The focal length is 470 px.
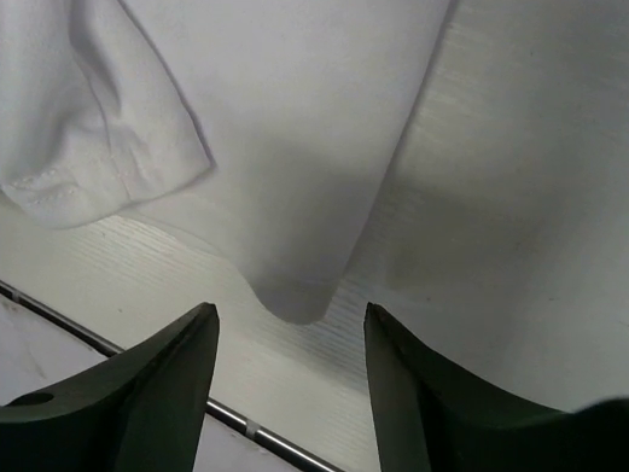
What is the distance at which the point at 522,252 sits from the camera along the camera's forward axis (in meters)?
0.122

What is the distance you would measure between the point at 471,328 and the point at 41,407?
0.387 feet

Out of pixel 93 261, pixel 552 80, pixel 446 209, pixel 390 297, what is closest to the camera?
pixel 552 80

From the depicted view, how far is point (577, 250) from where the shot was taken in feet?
0.380

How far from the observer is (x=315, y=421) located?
0.215m

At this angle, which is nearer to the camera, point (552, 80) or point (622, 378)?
point (552, 80)

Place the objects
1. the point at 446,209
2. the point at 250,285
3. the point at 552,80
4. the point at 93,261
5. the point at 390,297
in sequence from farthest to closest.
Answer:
the point at 93,261, the point at 250,285, the point at 390,297, the point at 446,209, the point at 552,80

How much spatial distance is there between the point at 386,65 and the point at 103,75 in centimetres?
9.1

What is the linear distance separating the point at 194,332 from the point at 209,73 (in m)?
0.070

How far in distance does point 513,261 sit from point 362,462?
142 millimetres

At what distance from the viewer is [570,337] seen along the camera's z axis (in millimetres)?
131

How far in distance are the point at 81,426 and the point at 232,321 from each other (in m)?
0.137

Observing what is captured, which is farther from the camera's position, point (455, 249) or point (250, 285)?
point (250, 285)

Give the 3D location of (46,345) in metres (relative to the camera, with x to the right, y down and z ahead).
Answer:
(-0.169, 0.069, 0.290)

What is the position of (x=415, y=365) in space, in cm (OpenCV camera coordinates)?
(2.0, 2.6, 9.3)

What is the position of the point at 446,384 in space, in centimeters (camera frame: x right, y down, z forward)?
(2.4, 2.7, 8.3)

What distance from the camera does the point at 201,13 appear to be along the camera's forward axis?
122mm

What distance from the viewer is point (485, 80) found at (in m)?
0.103

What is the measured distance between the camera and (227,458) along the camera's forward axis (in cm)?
27.4

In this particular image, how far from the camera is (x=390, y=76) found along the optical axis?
0.365 feet

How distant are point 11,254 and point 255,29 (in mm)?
203

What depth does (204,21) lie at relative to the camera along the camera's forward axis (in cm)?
12.3

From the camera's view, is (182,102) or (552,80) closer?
(552,80)
